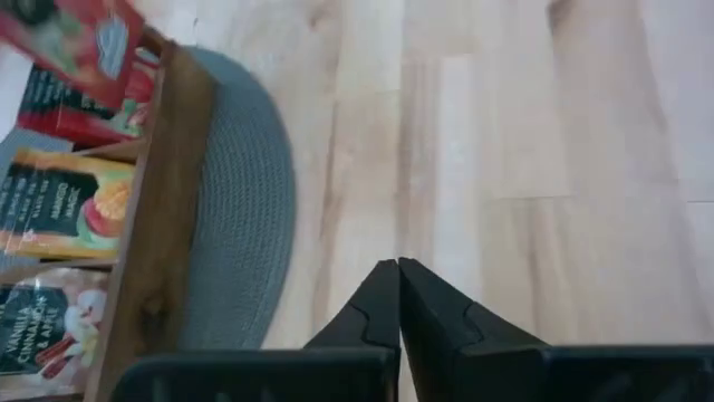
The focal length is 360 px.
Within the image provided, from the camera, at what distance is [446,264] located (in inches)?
7.53

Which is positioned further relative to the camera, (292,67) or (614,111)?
(292,67)

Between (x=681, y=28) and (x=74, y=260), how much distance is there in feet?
1.197

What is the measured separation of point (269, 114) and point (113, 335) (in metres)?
0.169

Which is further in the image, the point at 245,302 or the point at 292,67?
the point at 292,67

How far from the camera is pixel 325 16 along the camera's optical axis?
0.938ft

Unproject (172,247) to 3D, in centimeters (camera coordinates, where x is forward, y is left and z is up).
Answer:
(23.4, 12.2, -2.7)

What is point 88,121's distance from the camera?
0.224m

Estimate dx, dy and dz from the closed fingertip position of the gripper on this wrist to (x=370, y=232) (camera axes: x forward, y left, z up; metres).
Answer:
(0.101, 0.004, 0.003)

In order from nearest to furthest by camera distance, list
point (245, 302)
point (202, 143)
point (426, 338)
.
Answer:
1. point (426, 338)
2. point (245, 302)
3. point (202, 143)

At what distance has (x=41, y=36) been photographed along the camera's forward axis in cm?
18.7

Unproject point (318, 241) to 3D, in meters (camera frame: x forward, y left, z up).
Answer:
(0.220, 0.025, -0.022)

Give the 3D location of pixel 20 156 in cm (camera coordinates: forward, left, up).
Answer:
(22.2, 21.1, 3.0)

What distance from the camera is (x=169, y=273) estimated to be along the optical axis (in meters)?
0.228

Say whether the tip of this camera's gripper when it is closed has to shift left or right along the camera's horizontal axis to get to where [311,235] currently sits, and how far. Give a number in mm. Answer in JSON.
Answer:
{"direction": "left", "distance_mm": 40}

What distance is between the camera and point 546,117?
0.659 ft

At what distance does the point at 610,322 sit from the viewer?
0.160 m

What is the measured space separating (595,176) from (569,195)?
1.6 cm

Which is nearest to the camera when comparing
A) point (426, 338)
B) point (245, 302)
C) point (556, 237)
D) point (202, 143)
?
point (426, 338)

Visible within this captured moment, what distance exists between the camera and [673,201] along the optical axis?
0.550ft

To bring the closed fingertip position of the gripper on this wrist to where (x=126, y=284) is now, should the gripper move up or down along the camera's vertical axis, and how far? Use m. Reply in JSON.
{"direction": "down", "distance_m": 0.025}

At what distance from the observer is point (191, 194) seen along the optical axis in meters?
0.255

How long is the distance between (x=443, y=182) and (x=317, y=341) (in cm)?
16.0

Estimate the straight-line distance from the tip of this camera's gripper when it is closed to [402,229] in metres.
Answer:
0.097

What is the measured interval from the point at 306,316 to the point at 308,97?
15.2 centimetres

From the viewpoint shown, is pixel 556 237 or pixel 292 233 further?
pixel 292 233

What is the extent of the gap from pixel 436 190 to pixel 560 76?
9.7 centimetres
